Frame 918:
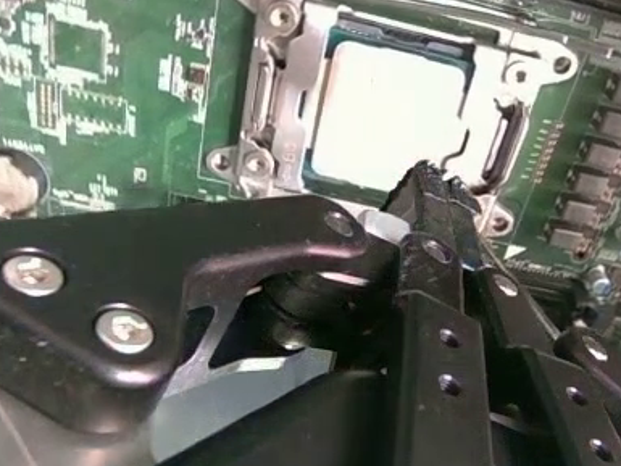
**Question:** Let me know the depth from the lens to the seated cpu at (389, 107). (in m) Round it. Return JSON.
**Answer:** {"estimate_m": 0.19}

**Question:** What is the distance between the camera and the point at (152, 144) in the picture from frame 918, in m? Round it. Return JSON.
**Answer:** {"estimate_m": 0.21}

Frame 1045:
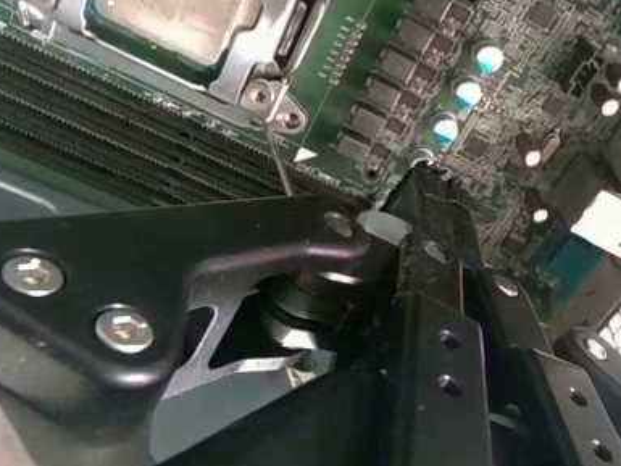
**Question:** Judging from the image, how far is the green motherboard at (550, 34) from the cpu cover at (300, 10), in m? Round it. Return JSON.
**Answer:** {"estimate_m": 0.08}

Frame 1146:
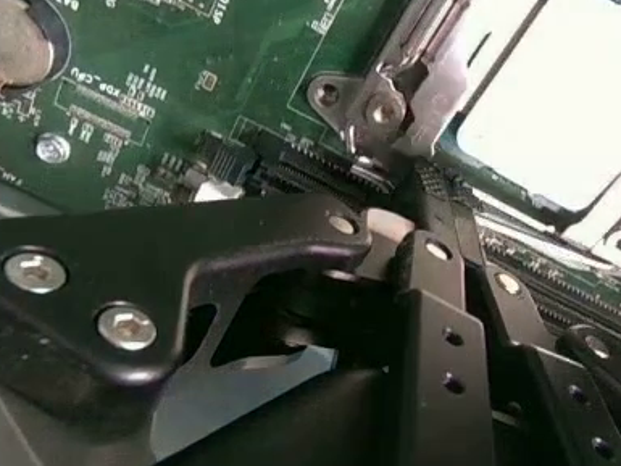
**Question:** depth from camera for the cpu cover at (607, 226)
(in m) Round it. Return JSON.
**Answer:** {"estimate_m": 0.15}

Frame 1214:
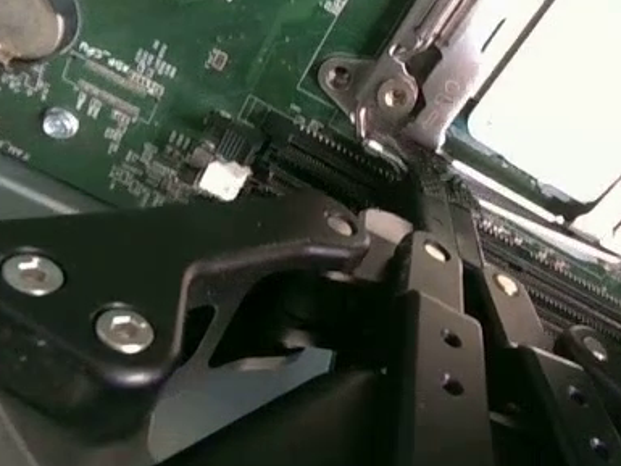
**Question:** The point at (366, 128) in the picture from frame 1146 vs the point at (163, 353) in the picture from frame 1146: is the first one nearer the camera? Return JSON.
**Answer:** {"estimate": false}

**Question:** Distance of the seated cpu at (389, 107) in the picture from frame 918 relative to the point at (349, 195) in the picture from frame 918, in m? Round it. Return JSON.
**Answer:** {"estimate_m": 0.03}

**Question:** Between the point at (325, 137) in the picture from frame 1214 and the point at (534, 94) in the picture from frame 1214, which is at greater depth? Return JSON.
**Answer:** {"estimate": "point at (325, 137) in the picture from frame 1214"}

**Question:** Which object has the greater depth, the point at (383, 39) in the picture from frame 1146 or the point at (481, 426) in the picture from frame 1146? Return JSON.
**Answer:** {"estimate": "point at (383, 39) in the picture from frame 1146"}

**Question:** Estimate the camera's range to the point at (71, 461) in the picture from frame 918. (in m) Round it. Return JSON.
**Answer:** {"estimate_m": 0.07}

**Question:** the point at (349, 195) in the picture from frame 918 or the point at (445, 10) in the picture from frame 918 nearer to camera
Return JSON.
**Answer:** {"estimate": "point at (445, 10) in the picture from frame 918"}

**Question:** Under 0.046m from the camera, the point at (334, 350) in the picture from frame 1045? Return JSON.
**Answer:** {"estimate": false}

